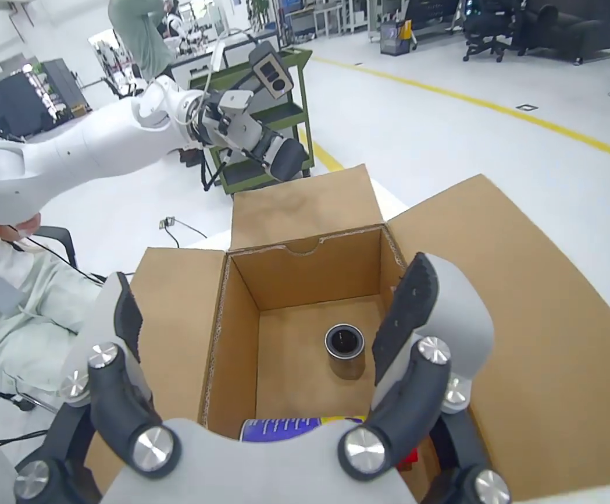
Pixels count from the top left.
Input: whats closer to the camera the surface at 271,290 or the tube located at 345,348
Use a full sentence.
Output: Looking at the surface at 271,290 and the tube located at 345,348, the camera sits closer to the tube located at 345,348.
Input: whats closer to the camera the surface at 46,182 or the surface at 410,183
Use a full sentence.
Output: Looking at the surface at 46,182 and the surface at 410,183, the camera sits closer to the surface at 46,182.
Input: whats closer to the camera the surface at 261,365 or the surface at 23,382
Use a full sentence.
Output: Looking at the surface at 261,365 and the surface at 23,382, the camera sits closer to the surface at 261,365.
Input: whats closer to the camera the surface at 440,346 or the surface at 26,310
Use a full sentence.
Output: Looking at the surface at 440,346 and the surface at 26,310, the camera sits closer to the surface at 440,346.
Input: How far off is the surface at 26,310 from the tube located at 345,348 (centimetres)? Use a full sentence.
Output: The actual distance between the tube located at 345,348 and the surface at 26,310 is close to 82.7 centimetres.
